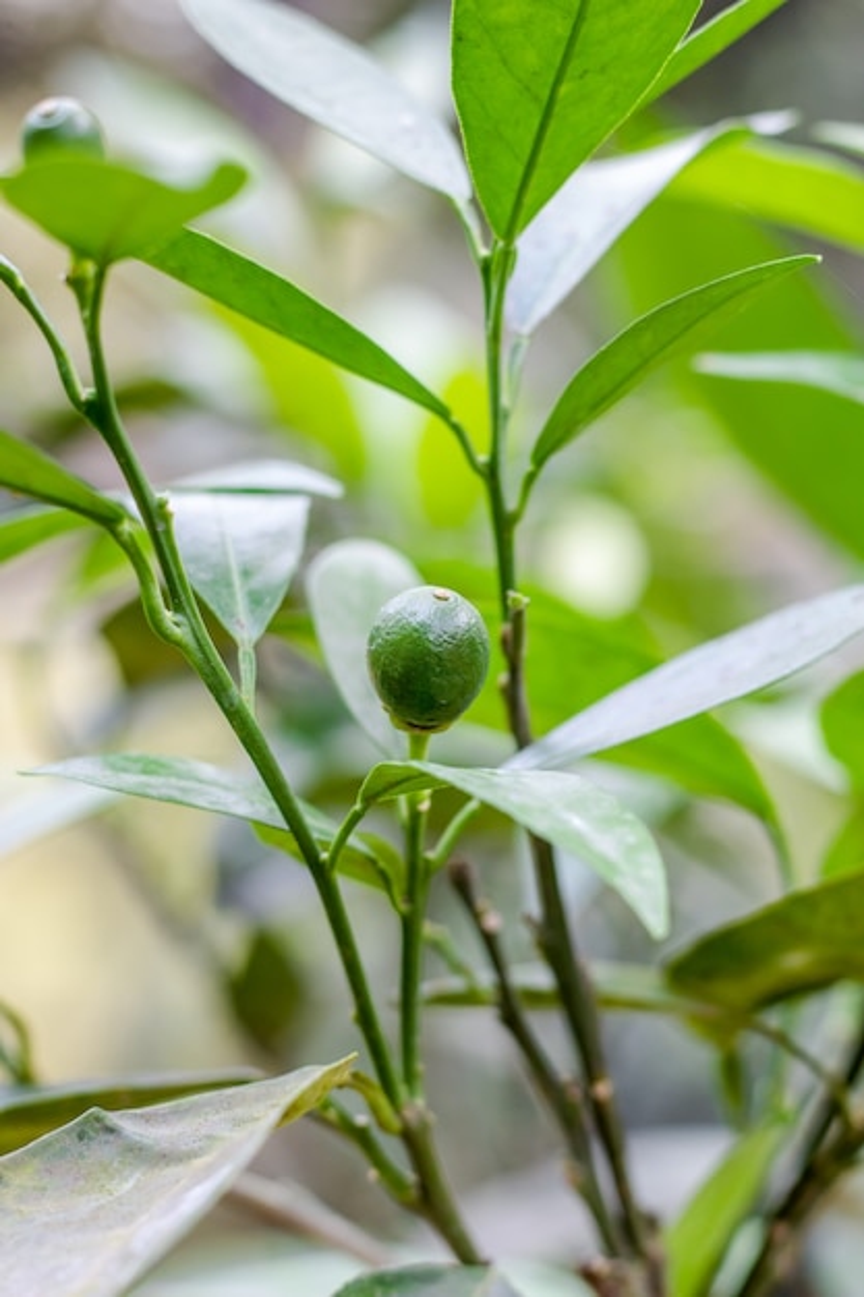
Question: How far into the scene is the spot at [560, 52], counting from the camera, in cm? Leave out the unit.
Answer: 30.7

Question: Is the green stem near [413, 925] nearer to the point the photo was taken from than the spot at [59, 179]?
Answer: No.

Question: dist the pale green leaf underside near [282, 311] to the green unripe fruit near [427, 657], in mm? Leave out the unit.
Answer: 61

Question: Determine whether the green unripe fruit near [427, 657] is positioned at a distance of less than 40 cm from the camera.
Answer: Yes.

